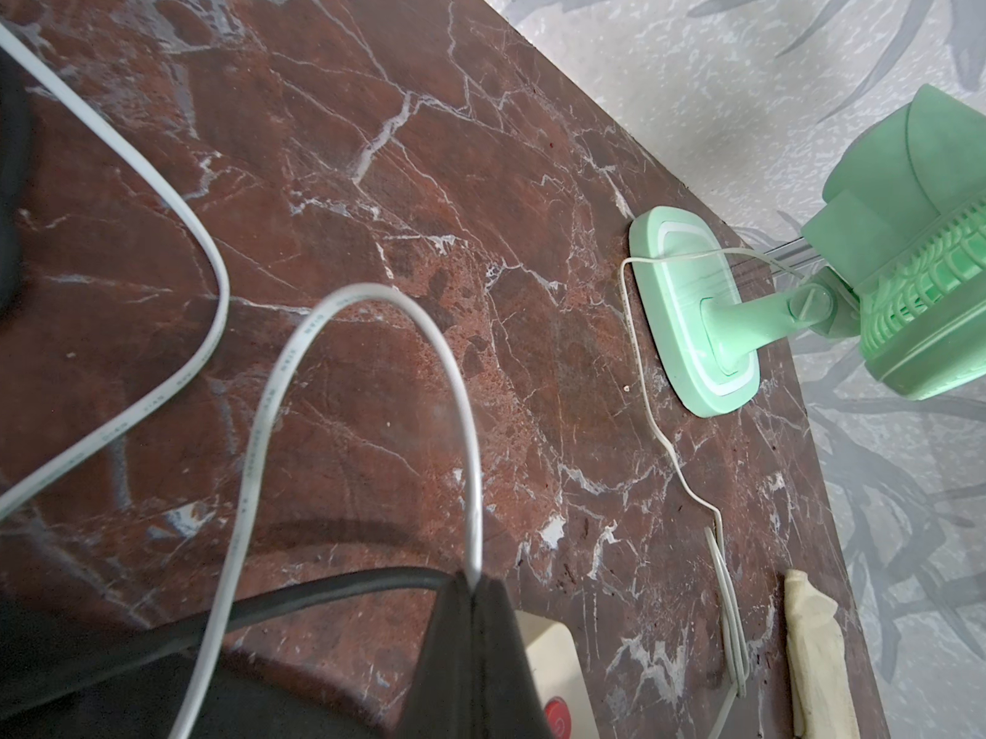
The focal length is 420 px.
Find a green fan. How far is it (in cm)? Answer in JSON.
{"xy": [937, 232], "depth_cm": 25.9}
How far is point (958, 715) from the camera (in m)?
0.493
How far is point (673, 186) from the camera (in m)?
0.486
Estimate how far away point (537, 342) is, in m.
0.263
